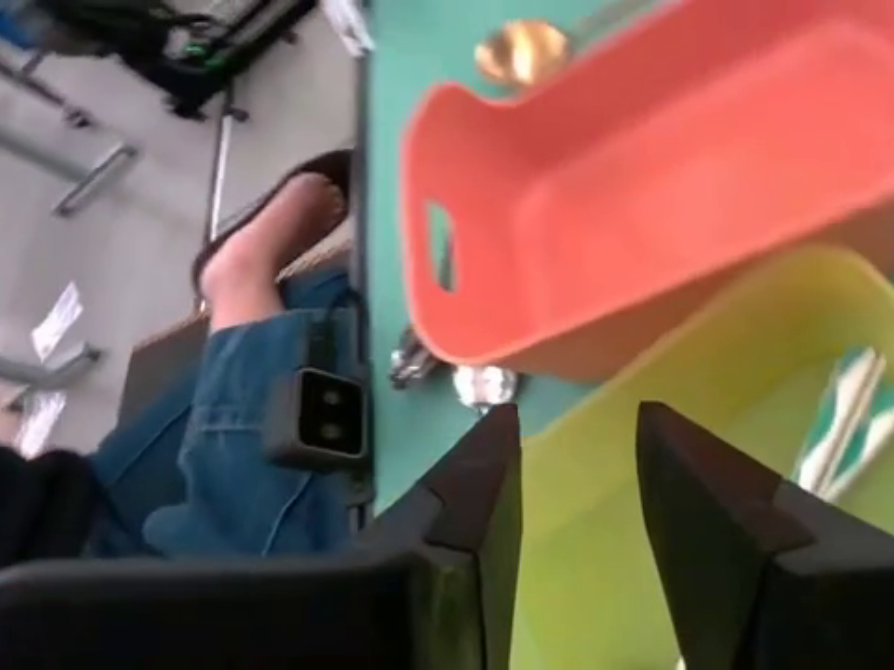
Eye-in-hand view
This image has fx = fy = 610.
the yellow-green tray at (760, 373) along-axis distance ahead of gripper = 4 inches
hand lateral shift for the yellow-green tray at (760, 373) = Right: 3 inches
